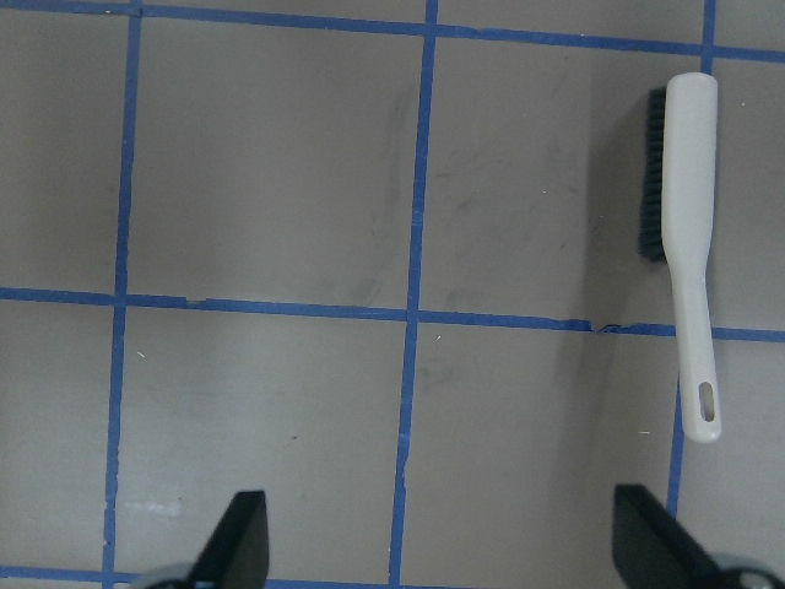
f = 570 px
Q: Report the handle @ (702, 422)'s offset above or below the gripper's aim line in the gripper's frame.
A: Move 2.2in down.
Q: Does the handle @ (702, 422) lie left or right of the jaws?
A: Right.
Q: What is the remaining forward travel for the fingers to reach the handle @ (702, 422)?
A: Looks like 9.3in.
